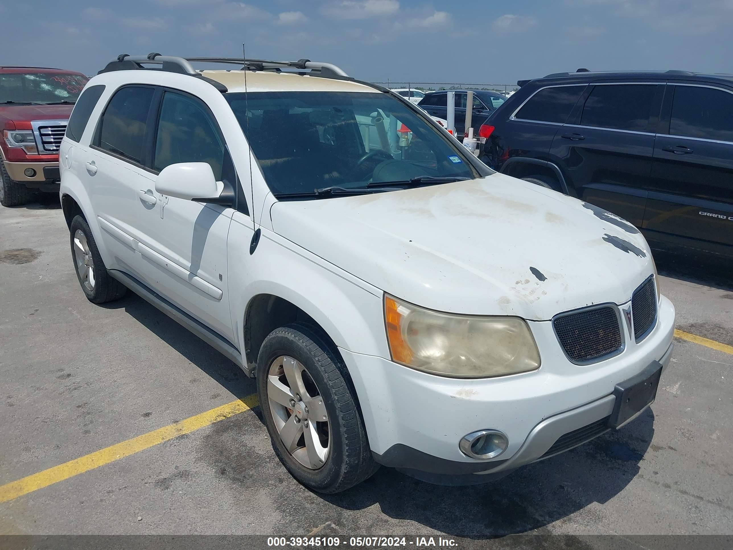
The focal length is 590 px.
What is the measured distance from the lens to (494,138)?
662cm

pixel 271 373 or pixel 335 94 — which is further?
pixel 335 94

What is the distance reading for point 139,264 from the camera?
12.8 feet

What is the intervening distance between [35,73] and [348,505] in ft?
31.9

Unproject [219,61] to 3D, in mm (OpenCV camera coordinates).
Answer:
(-1071, -1552, 4305)

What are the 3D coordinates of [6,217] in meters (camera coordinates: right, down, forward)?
(-5.11, -0.81, 8.38)

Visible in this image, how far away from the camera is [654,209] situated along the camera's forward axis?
543 cm

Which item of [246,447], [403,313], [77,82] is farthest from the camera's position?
[77,82]

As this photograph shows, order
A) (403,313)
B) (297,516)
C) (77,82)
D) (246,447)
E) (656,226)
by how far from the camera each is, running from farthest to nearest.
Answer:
(77,82) → (656,226) → (246,447) → (297,516) → (403,313)

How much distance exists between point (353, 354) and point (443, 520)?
911 millimetres

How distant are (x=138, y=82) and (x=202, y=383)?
207 centimetres

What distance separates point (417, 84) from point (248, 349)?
25.6m

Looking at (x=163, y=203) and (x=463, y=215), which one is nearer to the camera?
(x=463, y=215)

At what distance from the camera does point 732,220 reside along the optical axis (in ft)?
16.3

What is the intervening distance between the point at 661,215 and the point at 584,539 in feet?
12.5

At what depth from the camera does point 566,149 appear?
19.6ft

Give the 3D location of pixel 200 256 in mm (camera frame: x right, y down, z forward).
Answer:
(-891, -100, 3172)

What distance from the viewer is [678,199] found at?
17.4ft

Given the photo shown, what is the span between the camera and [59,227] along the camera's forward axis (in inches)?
306

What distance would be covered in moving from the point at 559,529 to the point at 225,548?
141 centimetres

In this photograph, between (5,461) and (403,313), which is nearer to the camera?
(403,313)

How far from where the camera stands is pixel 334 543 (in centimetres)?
245

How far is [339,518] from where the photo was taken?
2594mm
